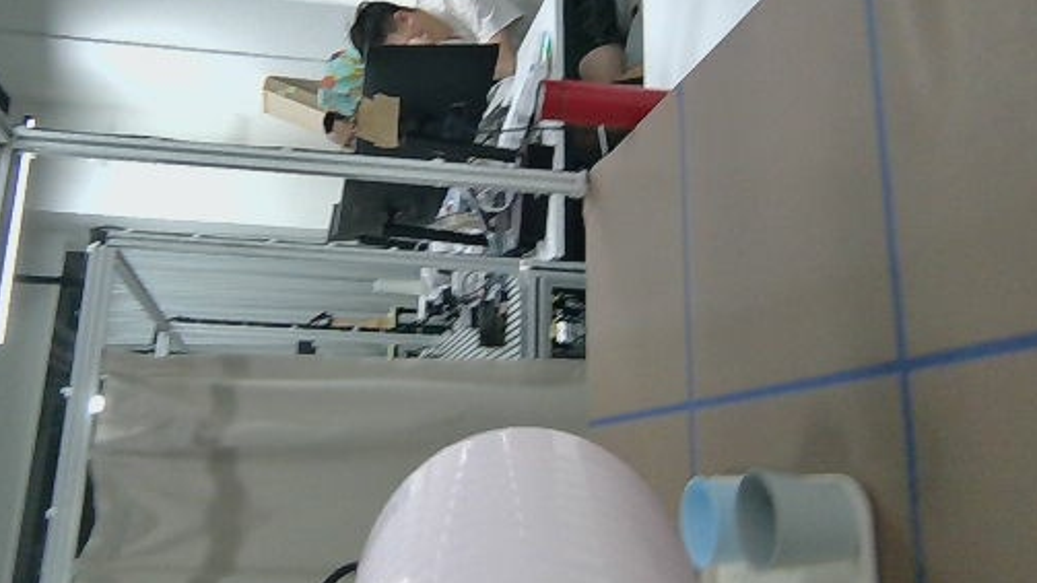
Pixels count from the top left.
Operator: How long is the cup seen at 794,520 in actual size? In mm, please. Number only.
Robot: 92
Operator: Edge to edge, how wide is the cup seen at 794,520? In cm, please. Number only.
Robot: 6.6
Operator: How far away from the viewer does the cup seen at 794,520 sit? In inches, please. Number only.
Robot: 28.5
